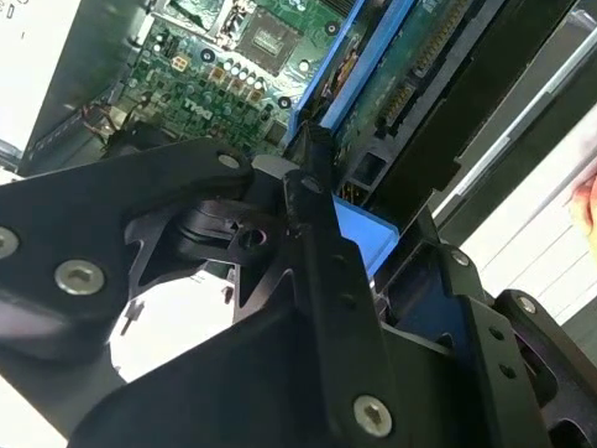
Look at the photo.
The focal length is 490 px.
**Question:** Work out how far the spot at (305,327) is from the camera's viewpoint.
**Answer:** Maybe 76 mm.

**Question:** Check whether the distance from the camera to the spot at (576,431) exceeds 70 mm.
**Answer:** yes

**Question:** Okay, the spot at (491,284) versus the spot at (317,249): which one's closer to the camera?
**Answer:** The spot at (317,249) is closest.

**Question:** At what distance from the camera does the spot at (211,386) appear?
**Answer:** Approximately 67 mm.

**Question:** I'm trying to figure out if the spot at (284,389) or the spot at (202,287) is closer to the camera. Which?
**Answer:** Pretty sure it's the spot at (284,389).

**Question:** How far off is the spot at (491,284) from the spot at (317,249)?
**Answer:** approx 503 mm

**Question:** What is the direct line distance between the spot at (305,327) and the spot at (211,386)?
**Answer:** It's about 17 mm.

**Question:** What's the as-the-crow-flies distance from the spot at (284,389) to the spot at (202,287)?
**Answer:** About 508 mm.

